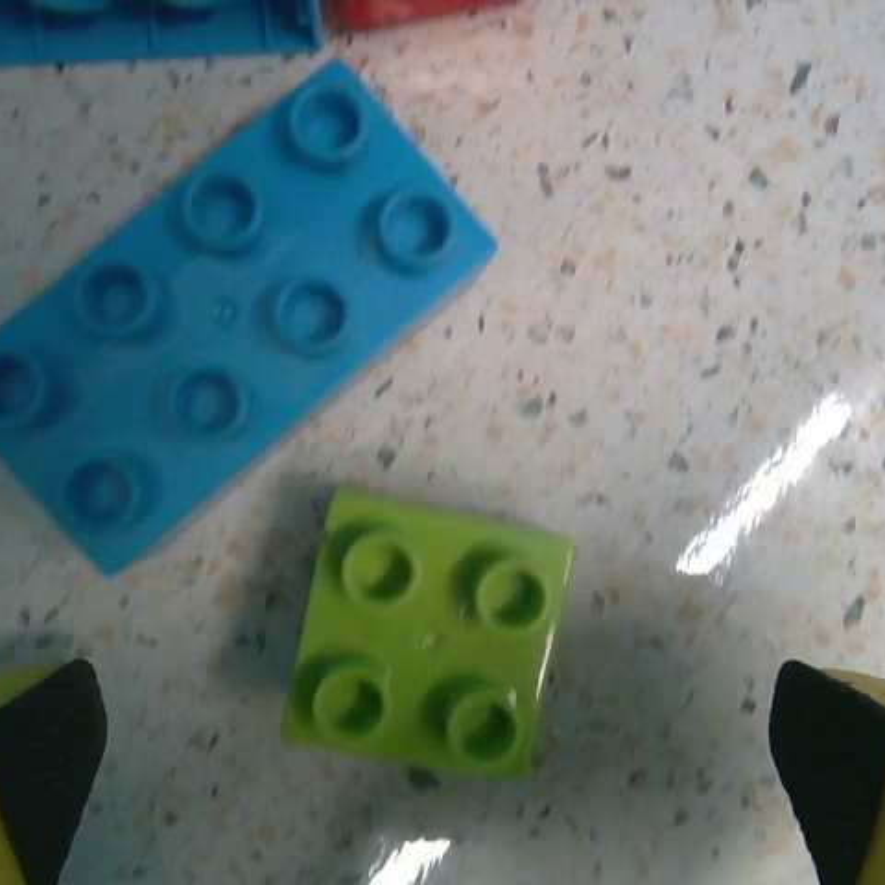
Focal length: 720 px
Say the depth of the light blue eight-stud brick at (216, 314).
In this image, the depth of the light blue eight-stud brick at (216, 314) is roughly 3.4 inches.
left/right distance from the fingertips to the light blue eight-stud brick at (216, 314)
Laterally, the light blue eight-stud brick at (216, 314) lies away from the gripper tips by 1.1 inches to the left.
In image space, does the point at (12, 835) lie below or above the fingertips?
In the photo, the point at (12, 835) is below the fingertips.
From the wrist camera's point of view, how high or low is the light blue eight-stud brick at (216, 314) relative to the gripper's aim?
In the gripper's frame, the light blue eight-stud brick at (216, 314) sits relative to its pointing line, up or down, at 1.9 inches up.
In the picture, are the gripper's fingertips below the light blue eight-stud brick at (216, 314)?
Yes.
